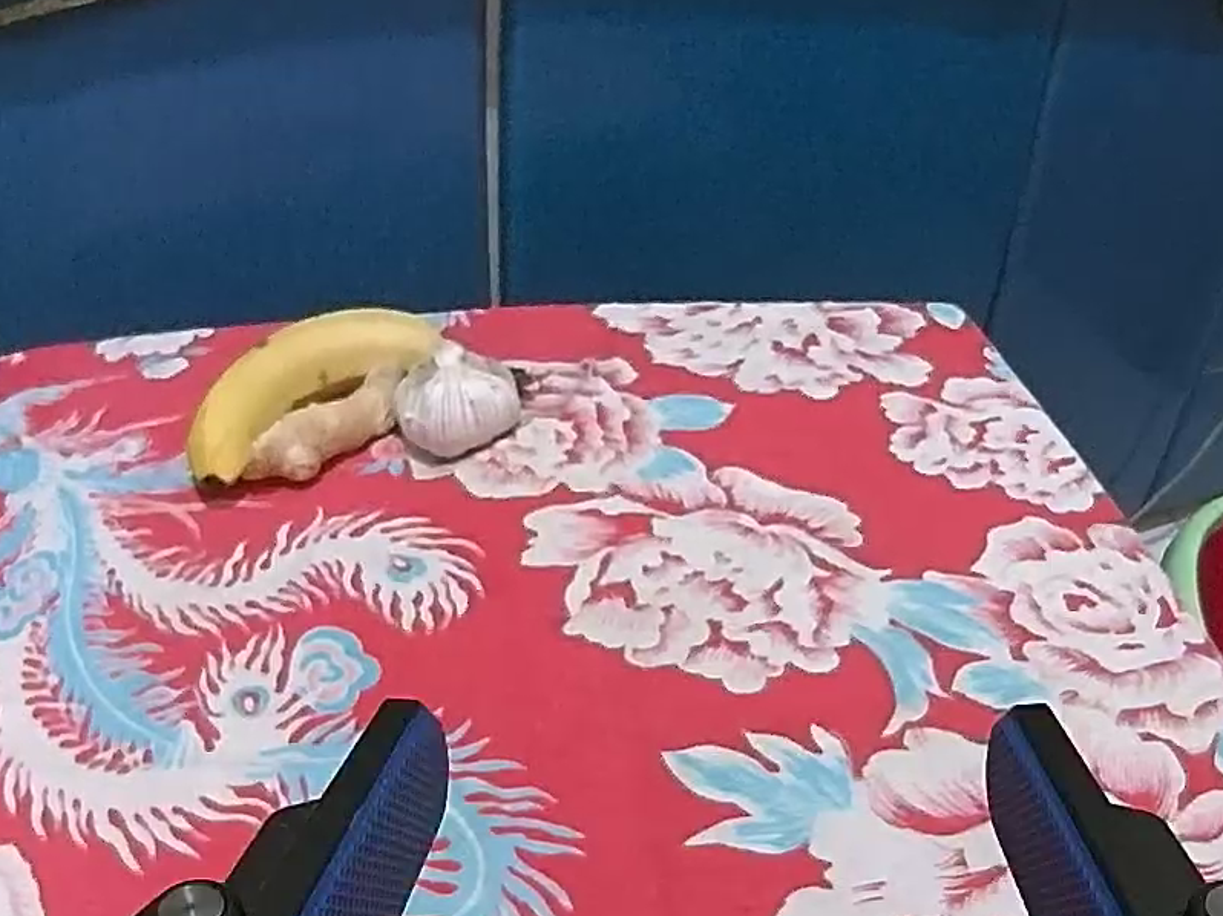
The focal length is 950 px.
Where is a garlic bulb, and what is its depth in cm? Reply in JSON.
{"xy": [460, 397], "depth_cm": 37.9}
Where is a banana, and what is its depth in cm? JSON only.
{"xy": [316, 356], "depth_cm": 40.4}
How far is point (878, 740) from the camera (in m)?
0.29
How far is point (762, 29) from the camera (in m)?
0.61
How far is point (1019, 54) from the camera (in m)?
0.70
